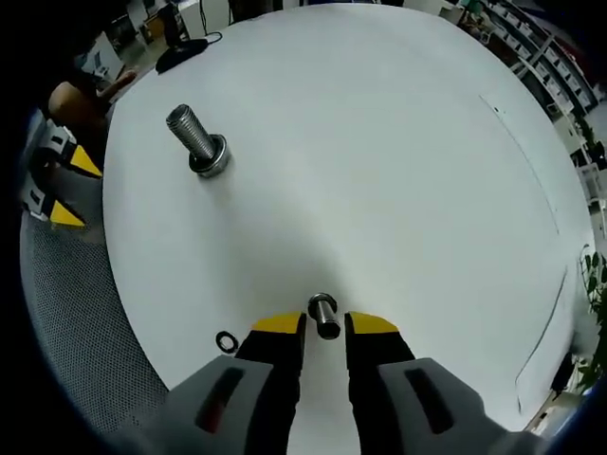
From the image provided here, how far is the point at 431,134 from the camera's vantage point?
0.17 meters

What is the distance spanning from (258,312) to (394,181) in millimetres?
148

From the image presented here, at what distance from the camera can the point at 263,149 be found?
15.9cm

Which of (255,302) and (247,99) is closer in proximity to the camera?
(255,302)

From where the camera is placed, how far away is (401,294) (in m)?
0.14

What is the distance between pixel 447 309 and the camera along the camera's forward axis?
0.437 ft

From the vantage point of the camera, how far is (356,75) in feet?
0.61

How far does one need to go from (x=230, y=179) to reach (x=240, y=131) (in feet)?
0.17

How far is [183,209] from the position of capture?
146 mm

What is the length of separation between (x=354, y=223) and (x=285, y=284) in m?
0.07

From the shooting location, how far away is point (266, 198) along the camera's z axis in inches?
5.88

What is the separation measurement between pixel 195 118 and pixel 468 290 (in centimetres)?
25.7

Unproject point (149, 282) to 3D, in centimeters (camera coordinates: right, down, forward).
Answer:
(-15.3, 5.2, 13.1)

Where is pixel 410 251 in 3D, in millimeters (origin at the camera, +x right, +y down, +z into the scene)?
(74, 20, 143)

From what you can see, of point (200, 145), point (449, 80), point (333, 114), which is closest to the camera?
point (200, 145)

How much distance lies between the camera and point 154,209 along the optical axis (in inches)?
5.74

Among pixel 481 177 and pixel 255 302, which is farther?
pixel 481 177

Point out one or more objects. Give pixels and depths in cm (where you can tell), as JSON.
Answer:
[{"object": "threaded stud", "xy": [197, 138], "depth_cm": 11.4}, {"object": "white tabletop", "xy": [379, 171], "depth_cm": 15.7}, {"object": "spare ring", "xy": [227, 341]}]
